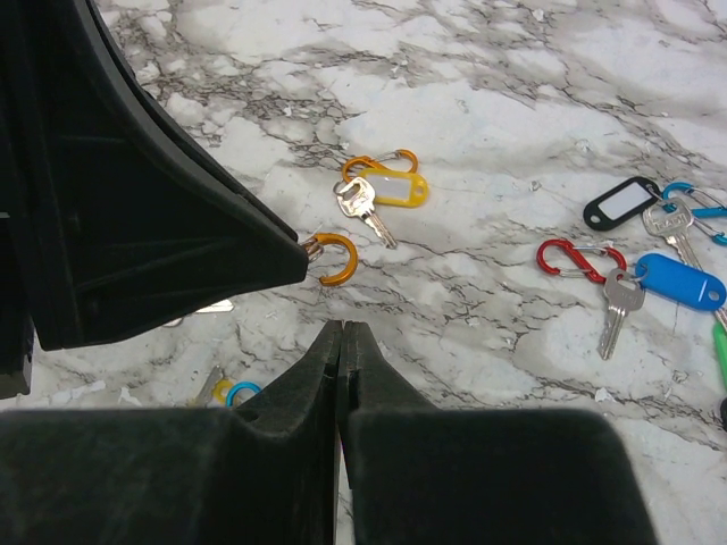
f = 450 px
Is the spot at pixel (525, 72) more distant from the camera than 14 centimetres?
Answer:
Yes
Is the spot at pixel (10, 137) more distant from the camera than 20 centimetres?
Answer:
No
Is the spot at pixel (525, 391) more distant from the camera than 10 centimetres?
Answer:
Yes
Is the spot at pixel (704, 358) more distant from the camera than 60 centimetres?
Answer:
No
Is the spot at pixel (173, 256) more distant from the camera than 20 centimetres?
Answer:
No
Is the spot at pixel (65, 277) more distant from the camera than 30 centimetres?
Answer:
No
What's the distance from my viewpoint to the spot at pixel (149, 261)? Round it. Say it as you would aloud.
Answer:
Thirteen centimetres
